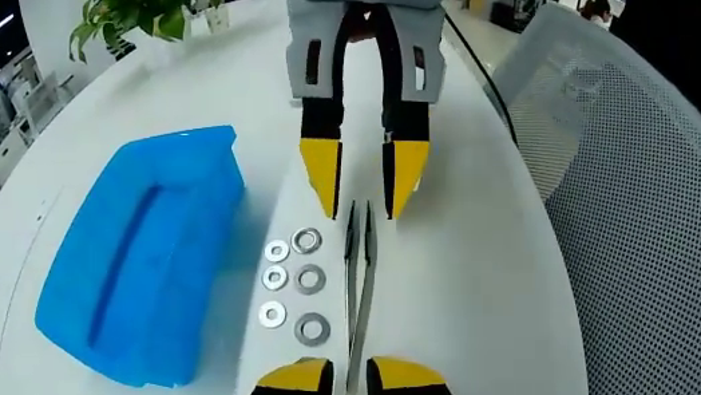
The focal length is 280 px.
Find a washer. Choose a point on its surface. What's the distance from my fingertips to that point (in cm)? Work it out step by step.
Where the fingertips would meet: pixel (356, 363), depth ~ 11.6 cm
Washer: pixel (308, 318), depth ~ 14.8 cm
Forward = object depth - fingertip depth = 14.8 - 11.6 = 3.2 cm
Right of the fingertips ~ -2.5 cm
Down from the fingertips ~ -1.1 cm
Straight-line distance = sqrt(forward**2 + right**2 + down**2) = sqrt(3.2**2 + (-2.5)**2 + (-1.1)**2) = 4.2 cm
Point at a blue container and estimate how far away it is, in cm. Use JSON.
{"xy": [123, 297], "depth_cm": 15.2}
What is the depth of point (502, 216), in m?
0.184
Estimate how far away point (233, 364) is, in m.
0.133
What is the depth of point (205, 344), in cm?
13.9
